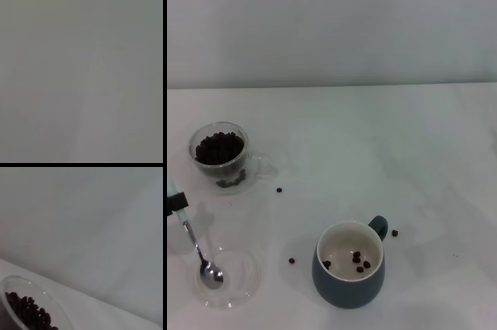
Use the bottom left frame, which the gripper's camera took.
Out of the surface at (15, 203) and the surface at (114, 319), closest to the camera is the surface at (15, 203).
Out of the surface at (2, 205) and the surface at (117, 191), closest to the camera is the surface at (2, 205).
Out of the surface at (133, 303) and the surface at (100, 251), closest to the camera is the surface at (100, 251).
In this image, the depth of the surface at (17, 174) is roughly 17 inches.
The real-world distance between the surface at (17, 174) and the surface at (117, 191) is approximately 7 inches.
The straight-line distance between the surface at (133, 303) and the surface at (114, 319) is 5 inches.
